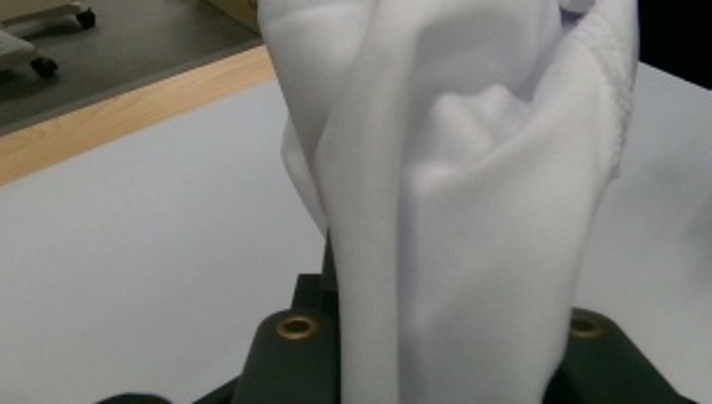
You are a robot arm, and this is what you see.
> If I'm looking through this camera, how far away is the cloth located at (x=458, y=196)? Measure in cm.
~6.8 centimetres.
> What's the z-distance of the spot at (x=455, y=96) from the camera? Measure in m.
~0.073 metres.
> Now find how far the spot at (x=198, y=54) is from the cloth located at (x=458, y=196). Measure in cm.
~185.0 centimetres.
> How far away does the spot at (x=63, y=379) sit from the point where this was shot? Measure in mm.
~256 millimetres.
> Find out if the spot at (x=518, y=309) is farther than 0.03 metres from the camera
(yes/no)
Yes.
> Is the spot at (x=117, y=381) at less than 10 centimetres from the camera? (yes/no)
No.
